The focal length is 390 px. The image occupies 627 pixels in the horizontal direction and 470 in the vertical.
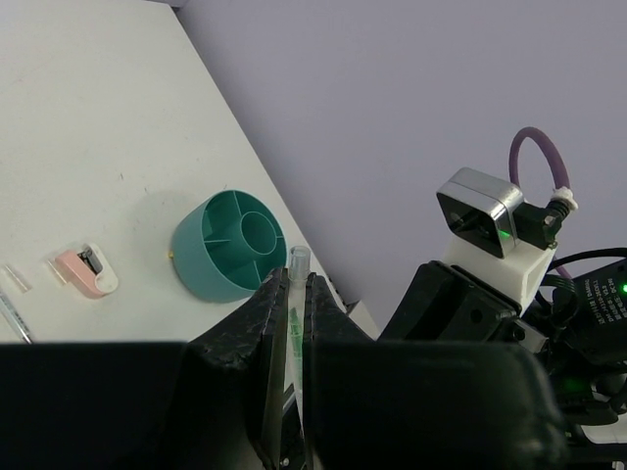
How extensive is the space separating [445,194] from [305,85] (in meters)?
0.572

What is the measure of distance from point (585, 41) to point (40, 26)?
73.3 centimetres

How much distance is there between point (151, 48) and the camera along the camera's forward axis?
65.1 cm

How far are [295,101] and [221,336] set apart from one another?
0.710 m

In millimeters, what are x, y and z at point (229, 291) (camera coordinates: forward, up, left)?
(502, -69, 109)

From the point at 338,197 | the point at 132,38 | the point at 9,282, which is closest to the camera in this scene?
the point at 9,282

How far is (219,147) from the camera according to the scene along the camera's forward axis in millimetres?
693

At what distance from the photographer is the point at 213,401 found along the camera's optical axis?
4.5 centimetres

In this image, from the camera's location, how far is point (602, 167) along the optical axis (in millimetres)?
555

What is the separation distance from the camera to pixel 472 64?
0.582 metres

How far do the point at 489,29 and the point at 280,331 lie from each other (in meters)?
0.626

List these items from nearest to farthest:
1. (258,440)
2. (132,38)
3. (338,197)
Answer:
(258,440)
(132,38)
(338,197)

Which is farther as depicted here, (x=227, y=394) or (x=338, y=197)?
(x=338, y=197)

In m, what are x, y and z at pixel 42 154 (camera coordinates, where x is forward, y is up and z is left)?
(0.457, 0.101, 0.325)

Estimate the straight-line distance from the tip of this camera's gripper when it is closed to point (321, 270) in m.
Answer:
0.654

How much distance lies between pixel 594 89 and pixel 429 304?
0.506 meters

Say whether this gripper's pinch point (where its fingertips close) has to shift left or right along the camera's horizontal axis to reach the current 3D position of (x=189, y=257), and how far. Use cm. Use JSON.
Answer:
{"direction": "left", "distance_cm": 15.4}

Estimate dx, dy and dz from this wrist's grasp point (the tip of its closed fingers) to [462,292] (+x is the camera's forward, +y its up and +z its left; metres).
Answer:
(0.071, -0.014, -0.092)

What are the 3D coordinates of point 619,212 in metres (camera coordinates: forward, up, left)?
(0.568, 0.038, -0.457)

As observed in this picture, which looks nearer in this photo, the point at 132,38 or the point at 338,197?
the point at 132,38

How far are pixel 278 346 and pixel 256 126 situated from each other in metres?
0.757

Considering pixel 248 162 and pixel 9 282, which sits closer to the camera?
pixel 9 282

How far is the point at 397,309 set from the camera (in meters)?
0.233

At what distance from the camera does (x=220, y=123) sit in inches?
28.17

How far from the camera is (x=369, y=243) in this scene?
779 millimetres

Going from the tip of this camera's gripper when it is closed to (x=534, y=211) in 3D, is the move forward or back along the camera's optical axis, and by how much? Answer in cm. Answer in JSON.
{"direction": "forward", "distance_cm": 4.7}

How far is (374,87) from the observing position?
0.660 meters
